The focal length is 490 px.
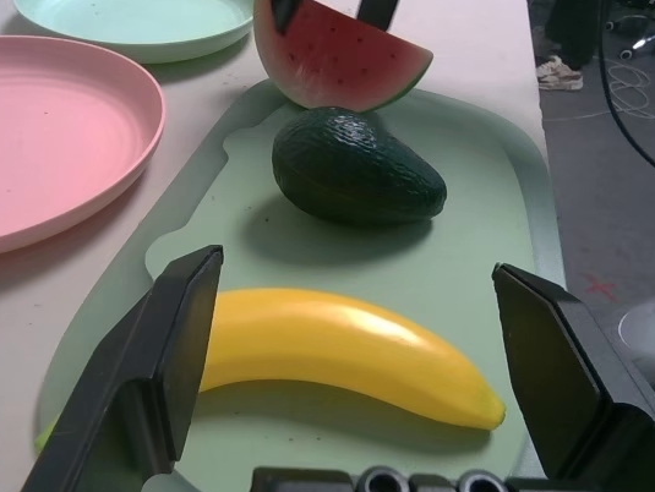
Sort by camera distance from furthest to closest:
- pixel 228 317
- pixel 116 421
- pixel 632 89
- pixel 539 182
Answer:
pixel 632 89 → pixel 539 182 → pixel 228 317 → pixel 116 421

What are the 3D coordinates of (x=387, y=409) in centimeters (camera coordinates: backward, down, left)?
(-19.2, 6.5, -2.4)

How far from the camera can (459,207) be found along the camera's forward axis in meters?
0.29

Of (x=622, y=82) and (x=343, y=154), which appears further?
(x=622, y=82)

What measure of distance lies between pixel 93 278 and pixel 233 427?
0.10 meters

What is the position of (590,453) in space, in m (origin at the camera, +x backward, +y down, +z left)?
(-0.084, 0.036, -0.046)

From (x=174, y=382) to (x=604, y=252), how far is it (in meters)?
1.68

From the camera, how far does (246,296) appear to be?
19.0cm

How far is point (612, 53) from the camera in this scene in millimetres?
2539

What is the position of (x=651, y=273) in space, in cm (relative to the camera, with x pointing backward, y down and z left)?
(-146.3, 8.3, -97.8)

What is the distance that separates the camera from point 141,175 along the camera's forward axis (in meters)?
0.28

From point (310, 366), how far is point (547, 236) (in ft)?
0.56

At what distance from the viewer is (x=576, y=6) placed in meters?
2.12

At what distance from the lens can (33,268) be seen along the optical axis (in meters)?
0.23

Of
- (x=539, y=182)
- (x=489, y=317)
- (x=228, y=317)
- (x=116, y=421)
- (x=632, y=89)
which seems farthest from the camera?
(x=632, y=89)

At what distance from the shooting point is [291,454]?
0.583 feet

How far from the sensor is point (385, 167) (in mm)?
235

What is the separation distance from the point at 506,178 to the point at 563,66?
7.627 feet

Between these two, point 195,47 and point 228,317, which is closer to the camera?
point 228,317

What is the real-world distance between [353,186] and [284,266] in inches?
2.06

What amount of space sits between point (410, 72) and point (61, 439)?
287 millimetres

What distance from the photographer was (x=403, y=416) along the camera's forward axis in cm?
19.1

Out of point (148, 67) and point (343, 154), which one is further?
point (148, 67)
